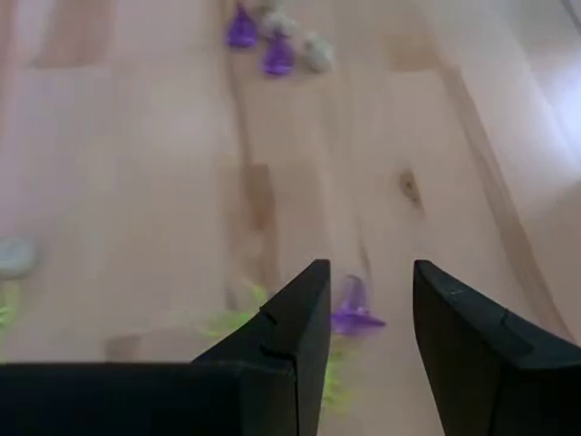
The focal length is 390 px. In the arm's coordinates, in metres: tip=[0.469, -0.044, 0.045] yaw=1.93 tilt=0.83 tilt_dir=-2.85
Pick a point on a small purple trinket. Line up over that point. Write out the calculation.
Small purple trinket: pixel (354, 320)
Where the gripper would land: (360, 320)
Error right in the picture ≈ -0.002 m
Error up in the picture ≈ 0.000 m
Picture right, in the arm's axes = (cos(yaw), sin(yaw)) = (cos(1.93), sin(1.93)) = (-0.352, 0.936)
Picture up, in the arm's axes = (-sin(yaw), cos(yaw)) = (-0.936, -0.352)
Move = error right * picture right + error up * picture up = -0.002 * (-0.352, 0.936) + 0.000 * (-0.936, -0.352) = (0.001, -0.002) m
Target = tip + move = (0.469, -0.044) + (0.001, -0.002) = (0.470, -0.046) m
Length of the move = sqrt(0.001^2 + (-0.002)^2) = 0.002 m
Lined up already (within 0.02 m)? 0.002 < 0.02, so yes
